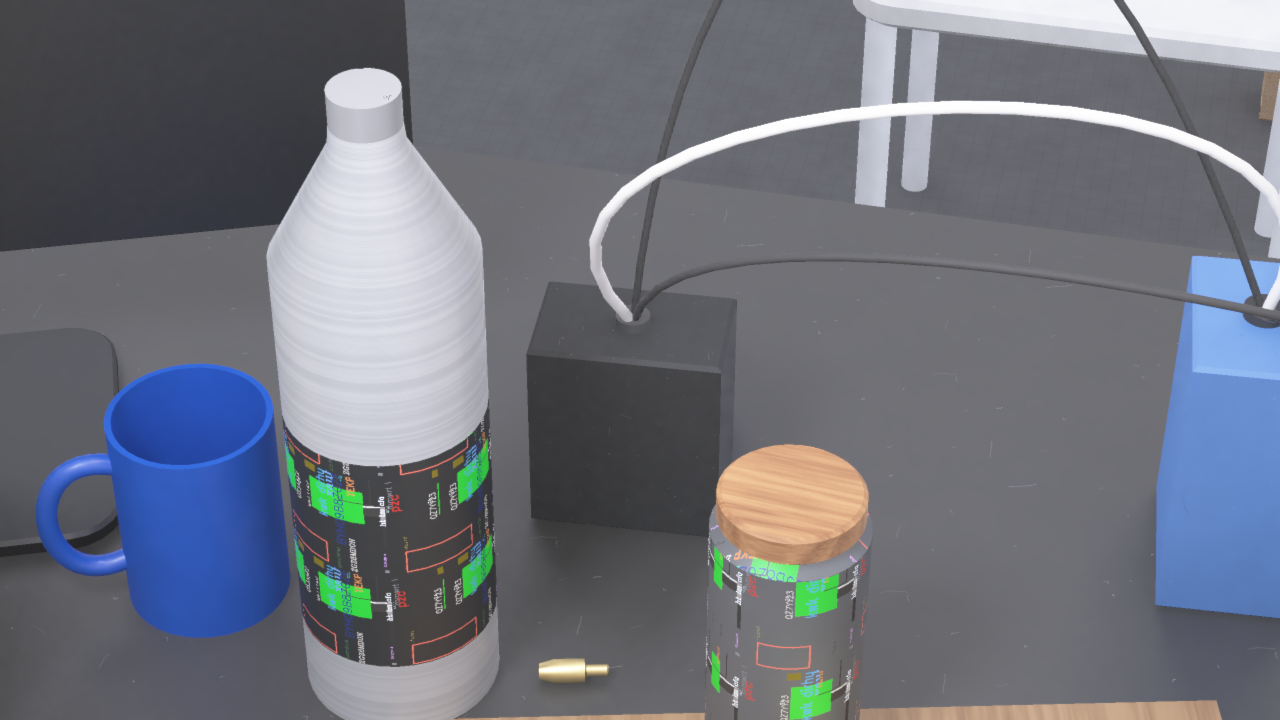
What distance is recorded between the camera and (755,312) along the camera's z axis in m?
1.47

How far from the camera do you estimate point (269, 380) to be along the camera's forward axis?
1.43 metres

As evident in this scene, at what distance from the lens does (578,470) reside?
1314mm

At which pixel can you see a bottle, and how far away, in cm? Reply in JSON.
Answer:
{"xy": [386, 420], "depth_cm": 111.6}

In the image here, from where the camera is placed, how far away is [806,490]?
44.48 inches

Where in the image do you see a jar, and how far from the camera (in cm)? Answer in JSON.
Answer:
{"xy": [787, 587], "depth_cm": 111.7}

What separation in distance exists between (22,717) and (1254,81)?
2211mm

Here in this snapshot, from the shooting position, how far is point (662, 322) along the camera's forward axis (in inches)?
50.87

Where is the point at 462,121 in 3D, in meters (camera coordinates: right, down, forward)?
(-0.200, -0.269, 3.082)

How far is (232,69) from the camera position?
4.158 ft

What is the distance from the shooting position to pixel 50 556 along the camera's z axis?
1318mm

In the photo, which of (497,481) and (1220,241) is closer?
(497,481)

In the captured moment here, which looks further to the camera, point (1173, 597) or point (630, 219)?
point (630, 219)

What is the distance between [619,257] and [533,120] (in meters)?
1.59

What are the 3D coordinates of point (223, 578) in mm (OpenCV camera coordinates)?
(-191, 100, 1254)

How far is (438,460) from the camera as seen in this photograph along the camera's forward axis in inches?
44.82

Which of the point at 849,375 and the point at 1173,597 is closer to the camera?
the point at 1173,597

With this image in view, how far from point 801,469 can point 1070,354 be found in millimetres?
348

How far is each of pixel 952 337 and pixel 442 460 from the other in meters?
0.41
